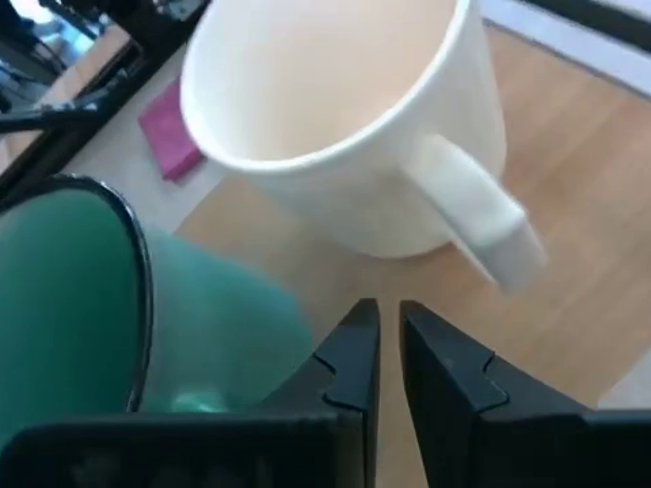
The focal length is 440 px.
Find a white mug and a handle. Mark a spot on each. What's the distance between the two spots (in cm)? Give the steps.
White mug: pixel (354, 167), depth ≈ 10.0 cm
Handle: pixel (484, 216), depth ≈ 9.0 cm
Difference in the image plane ≈ 2.9 cm
Depth difference = 10.0 - 9.0 = 1.0 cm
Total distance = sqrt(difference in the image plane^2 + depth difference^2) = sqrt(2.9^2 + 1.0^2) = 3.1 cm
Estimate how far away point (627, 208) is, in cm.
14.9
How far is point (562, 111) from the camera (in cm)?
16.9
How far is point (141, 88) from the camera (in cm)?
55.6
